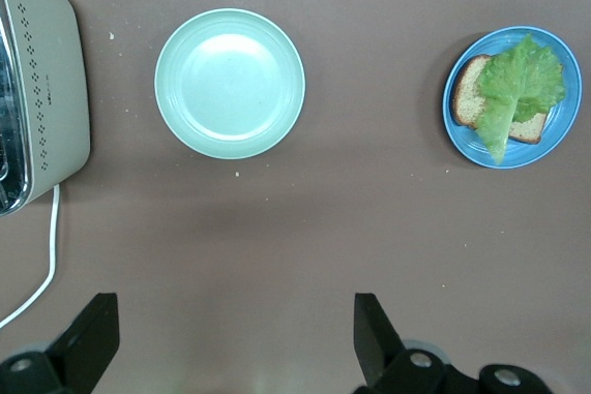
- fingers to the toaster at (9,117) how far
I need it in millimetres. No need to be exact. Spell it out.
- Three hundred twenty millimetres.
